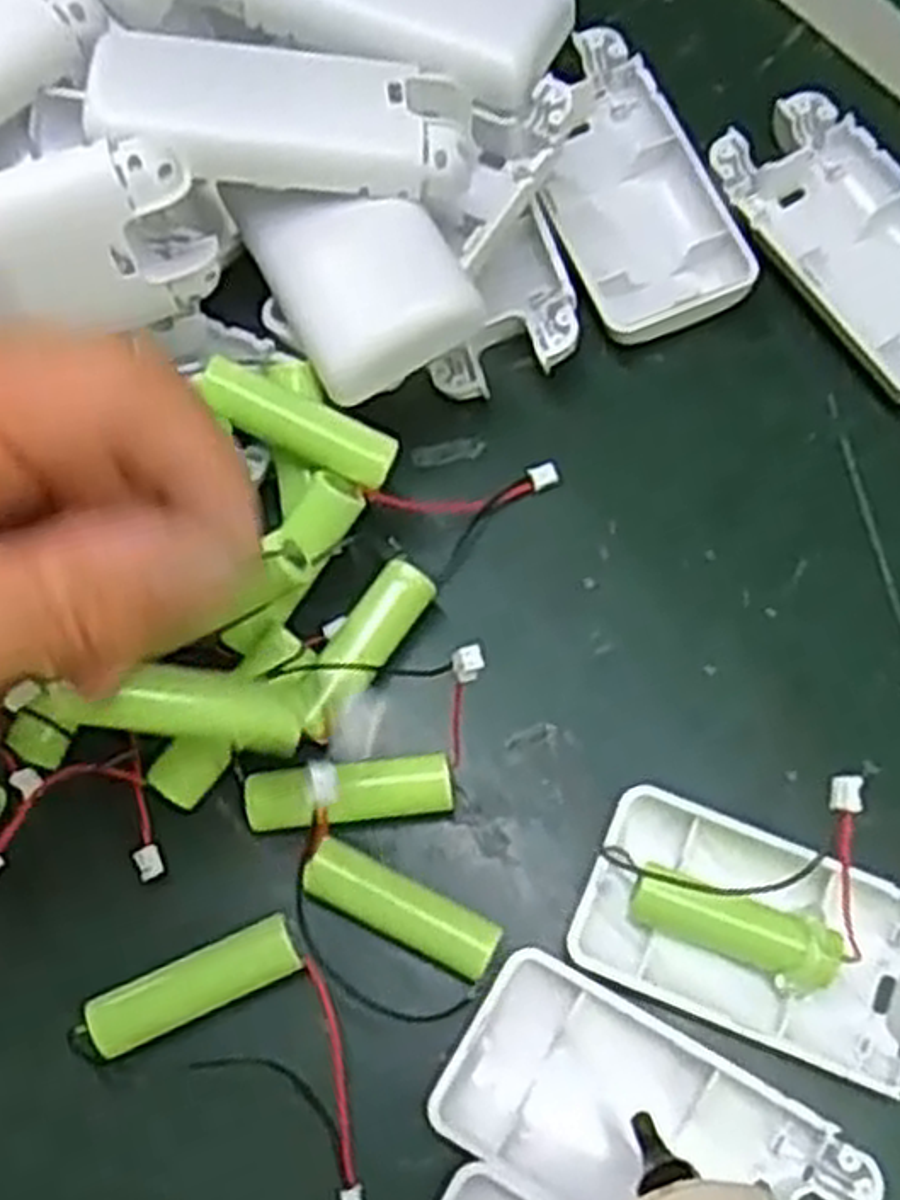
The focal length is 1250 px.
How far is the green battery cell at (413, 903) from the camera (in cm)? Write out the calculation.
Opposite edges: (308, 860), (493, 960)
Real size ≈ 5.0 cm
Size in the image = √((493 − 308)² + (960 − 860)²) = 210 px
Depth = focal length × real size / size in the image = 1250 × 5.0 / 210 = 29.8 cm
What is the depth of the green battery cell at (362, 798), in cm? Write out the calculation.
Opposite edges: (244, 805), (453, 783)
Real size ≈ 5.1 cm
Size in the image = √((453 − 244)² + (805 − 783)²) = 210 px
Depth = focal length × real size / size in the image = 1250 × 5.1 / 210 = 30.4 cm
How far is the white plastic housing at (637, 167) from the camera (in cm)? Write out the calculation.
Opposite edges: (576, 33), (719, 314)
Real size ≈ 9.0 cm
Size in the image = √((719 − 576)² + (314 − 33)²) = 315 px
Depth = focal length × real size / size in the image = 1250 × 9.0 / 315 = 35.7 cm
